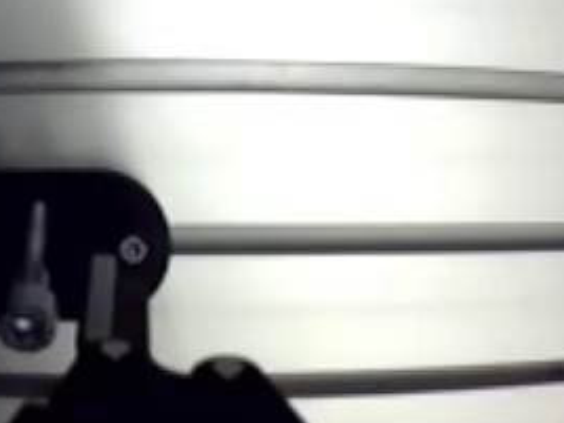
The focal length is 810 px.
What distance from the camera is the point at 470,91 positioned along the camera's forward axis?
255 millimetres

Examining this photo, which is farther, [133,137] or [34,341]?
[133,137]

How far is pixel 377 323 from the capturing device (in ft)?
0.861

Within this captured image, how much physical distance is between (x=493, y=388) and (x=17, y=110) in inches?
7.33

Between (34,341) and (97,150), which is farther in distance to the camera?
(97,150)

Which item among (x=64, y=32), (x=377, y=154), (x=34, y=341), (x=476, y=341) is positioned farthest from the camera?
(x=476, y=341)

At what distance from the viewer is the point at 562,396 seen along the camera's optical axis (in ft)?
0.924

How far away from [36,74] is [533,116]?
158mm

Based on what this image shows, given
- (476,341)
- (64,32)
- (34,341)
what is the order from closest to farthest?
(34,341)
(64,32)
(476,341)

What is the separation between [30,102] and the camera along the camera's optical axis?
0.748 feet

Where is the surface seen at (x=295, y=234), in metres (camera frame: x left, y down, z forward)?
(-0.004, 0.007, 0.257)

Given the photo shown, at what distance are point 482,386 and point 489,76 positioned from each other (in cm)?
10.7

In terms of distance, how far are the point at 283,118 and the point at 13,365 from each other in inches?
4.55

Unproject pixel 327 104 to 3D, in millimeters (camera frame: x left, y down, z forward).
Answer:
(-14, -32, 242)

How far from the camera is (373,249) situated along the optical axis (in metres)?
0.260

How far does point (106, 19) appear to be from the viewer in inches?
8.88

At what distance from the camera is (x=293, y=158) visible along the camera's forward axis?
0.244m

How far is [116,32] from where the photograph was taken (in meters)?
0.227

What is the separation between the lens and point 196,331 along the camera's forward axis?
0.253m

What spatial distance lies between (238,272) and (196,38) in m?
0.073

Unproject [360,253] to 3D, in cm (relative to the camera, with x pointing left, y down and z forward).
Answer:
(-2.5, 1.3, 25.8)

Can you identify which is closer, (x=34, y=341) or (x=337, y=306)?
(x=34, y=341)

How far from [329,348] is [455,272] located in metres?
0.048
